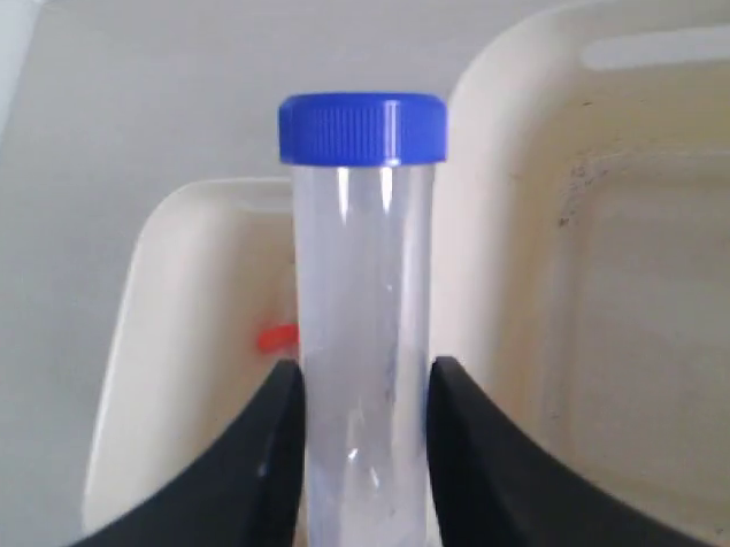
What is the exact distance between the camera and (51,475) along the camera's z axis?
1.950 ft

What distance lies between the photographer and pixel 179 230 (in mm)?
371

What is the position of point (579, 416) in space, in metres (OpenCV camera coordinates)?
(0.125, 0.083, 0.337)

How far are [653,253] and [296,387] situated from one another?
0.952ft

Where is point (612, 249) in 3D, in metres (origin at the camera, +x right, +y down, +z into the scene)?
(0.147, -0.014, 0.341)

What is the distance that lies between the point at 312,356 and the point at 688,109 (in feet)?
0.894

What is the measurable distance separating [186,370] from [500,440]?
34.6 centimetres

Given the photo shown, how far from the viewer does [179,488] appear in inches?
2.87

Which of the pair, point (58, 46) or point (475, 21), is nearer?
point (475, 21)

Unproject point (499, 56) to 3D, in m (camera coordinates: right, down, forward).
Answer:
(0.060, -0.096, 0.249)

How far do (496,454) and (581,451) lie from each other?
11.13 inches

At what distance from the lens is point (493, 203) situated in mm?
287

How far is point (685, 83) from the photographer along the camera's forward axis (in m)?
0.273

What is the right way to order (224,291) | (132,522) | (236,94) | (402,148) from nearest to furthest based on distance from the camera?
(132,522) < (402,148) < (224,291) < (236,94)

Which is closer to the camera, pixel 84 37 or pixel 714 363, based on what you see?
pixel 714 363

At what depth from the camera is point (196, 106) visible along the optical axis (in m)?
0.578

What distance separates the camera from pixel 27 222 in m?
0.711

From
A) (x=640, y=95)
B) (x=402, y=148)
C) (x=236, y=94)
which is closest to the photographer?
(x=402, y=148)

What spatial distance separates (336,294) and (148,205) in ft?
1.738

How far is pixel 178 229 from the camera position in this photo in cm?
37.0

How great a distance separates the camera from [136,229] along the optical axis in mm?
594

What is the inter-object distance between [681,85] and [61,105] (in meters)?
0.710

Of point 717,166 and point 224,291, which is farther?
point 224,291
